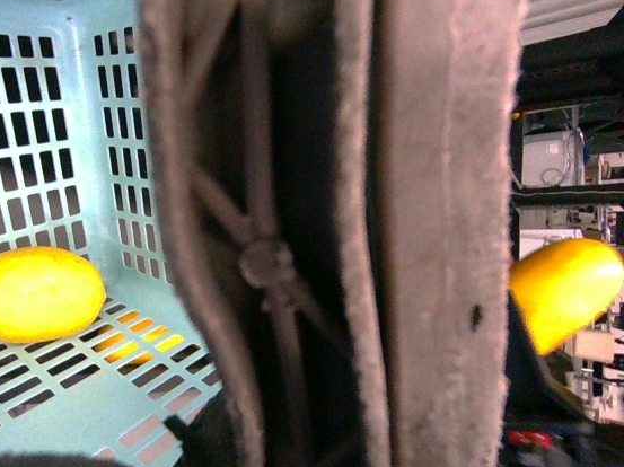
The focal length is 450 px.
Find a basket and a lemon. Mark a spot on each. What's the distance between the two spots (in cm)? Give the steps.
Basket: pixel (26, 152), depth ≈ 29.7 cm
Lemon: pixel (41, 293), depth ≈ 27.3 cm
Offset across the image ≈ 9.3 cm
Depth offset = 29.7 - 27.3 = 2.4 cm
Total distance = sqrt(offset across the image^2 + depth offset^2) = sqrt(9.3^2 + 2.4^2) = 9.6 cm
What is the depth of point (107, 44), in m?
0.289
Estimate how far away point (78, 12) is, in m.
0.288
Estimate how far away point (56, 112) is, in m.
0.308
